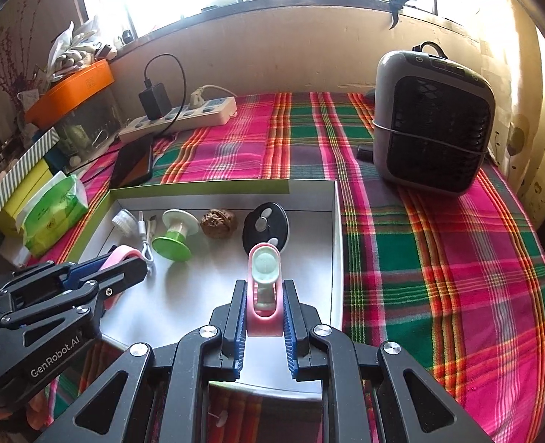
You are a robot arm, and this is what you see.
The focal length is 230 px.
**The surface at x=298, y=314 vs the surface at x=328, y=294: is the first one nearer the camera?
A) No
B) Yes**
B) Yes

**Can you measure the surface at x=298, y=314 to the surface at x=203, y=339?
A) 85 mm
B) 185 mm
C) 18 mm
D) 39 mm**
D) 39 mm

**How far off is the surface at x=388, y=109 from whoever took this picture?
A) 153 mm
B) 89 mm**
A) 153 mm

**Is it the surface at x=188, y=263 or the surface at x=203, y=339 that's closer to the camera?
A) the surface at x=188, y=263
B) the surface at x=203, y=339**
B) the surface at x=203, y=339

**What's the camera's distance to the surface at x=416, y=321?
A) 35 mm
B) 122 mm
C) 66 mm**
B) 122 mm

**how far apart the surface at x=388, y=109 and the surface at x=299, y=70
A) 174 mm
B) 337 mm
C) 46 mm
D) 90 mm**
B) 337 mm

